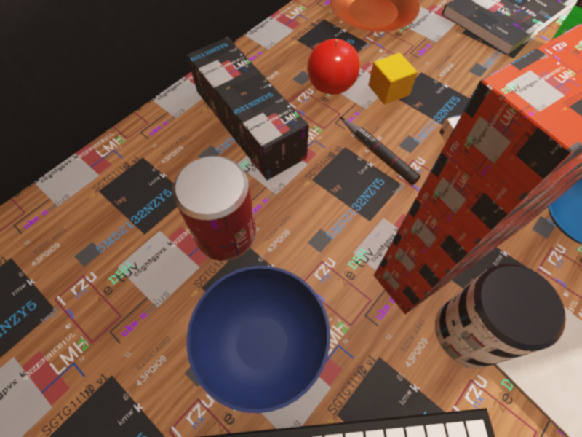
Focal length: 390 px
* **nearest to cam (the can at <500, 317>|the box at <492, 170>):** box
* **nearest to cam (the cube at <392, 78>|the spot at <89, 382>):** spot at <89, 382>
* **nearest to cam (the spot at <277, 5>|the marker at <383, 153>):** marker at <383, 153>
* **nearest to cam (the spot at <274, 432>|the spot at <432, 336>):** spot at <274, 432>
